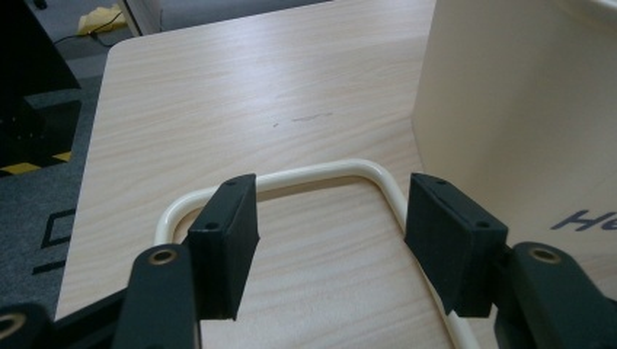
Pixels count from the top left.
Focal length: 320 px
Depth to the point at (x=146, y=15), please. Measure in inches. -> It's about 58.1in away.
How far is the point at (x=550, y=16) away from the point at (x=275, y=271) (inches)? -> My estimate is 6.8in.
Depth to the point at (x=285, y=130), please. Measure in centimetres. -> Around 26.3cm.
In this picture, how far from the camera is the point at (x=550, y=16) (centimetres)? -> I'd say 10.8cm.
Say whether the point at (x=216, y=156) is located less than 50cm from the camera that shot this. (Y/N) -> Y
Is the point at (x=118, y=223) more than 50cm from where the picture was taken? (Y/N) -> N
